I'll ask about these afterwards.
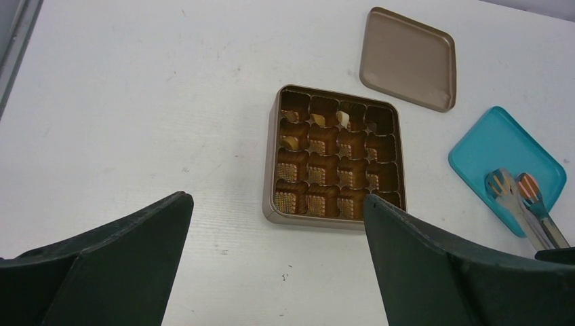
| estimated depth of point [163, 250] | 11.7 cm |
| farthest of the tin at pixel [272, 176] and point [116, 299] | The tin at pixel [272, 176] |
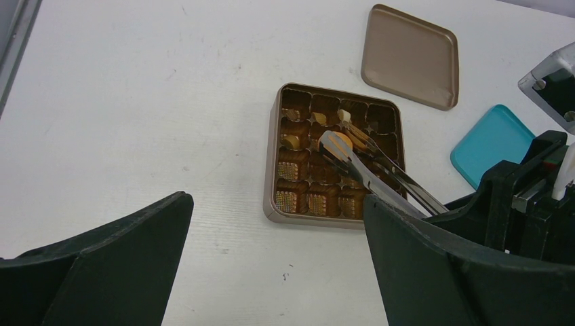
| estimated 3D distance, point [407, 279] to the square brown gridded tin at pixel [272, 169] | 28.4 cm |
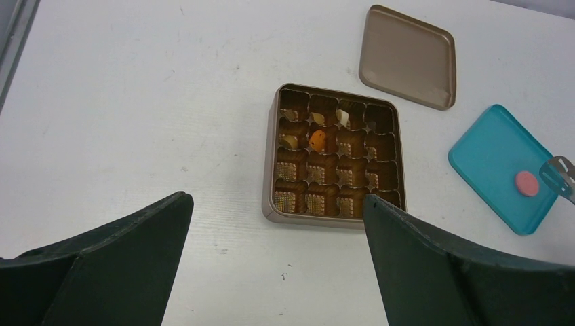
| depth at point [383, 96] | 50.6 cm |
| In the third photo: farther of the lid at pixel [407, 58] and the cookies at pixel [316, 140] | The lid |
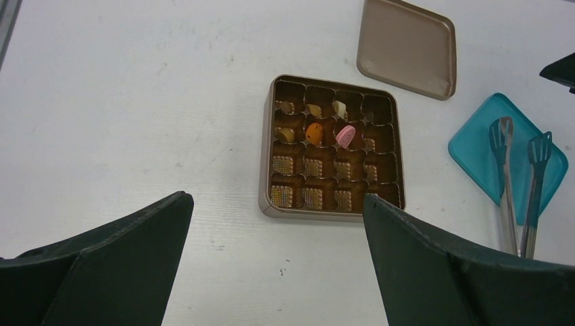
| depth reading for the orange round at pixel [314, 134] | 40.4 cm |
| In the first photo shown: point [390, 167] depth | 41.9 cm |
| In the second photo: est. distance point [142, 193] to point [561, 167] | 39.5 cm |
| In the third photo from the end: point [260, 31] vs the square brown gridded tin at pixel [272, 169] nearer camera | The square brown gridded tin at pixel [272, 169] |
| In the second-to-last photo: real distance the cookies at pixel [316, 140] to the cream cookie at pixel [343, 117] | 6.1 cm |
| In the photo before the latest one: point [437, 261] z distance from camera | 7.6 cm |
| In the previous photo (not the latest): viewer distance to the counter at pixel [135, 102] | 40.4 cm |
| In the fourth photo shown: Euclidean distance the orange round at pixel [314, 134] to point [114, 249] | 34.0 cm |
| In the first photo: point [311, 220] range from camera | 36.3 cm |
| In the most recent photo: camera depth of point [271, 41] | 47.0 cm |
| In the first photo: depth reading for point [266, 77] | 46.7 cm |
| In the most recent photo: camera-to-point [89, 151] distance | 36.3 cm |
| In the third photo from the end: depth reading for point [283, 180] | 39.2 cm |
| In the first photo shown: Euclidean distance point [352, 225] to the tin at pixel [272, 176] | 12.6 cm |
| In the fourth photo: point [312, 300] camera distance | 37.1 cm |
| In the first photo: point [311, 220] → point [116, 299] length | 29.1 cm |
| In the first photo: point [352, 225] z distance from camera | 38.7 cm |
